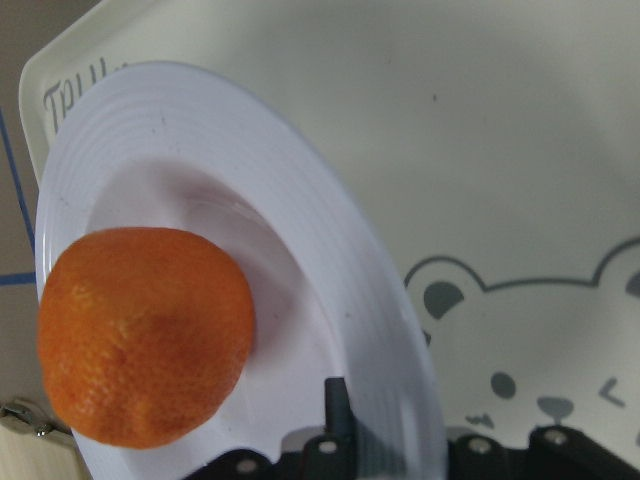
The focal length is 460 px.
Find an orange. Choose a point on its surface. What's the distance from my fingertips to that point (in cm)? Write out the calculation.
Where the fingertips would meet: pixel (357, 410), depth ~ 16.0 cm
Orange: pixel (145, 317), depth ~ 12.9 cm
Ahead = object depth - fingertip depth = 12.9 - 16.0 = -3.1 cm
Right of the fingertips ~ -6.1 cm
Down from the fingertips ~ -3.8 cm
Straight-line distance = sqrt(ahead**2 + right**2 + down**2) = sqrt((-3.1)**2 + (-6.1)**2 + (-3.8)**2) = 7.8 cm
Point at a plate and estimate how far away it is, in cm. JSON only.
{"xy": [167, 145], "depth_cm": 15.0}
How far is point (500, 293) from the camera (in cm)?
16.6
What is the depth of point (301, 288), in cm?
16.3
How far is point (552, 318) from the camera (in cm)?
15.8
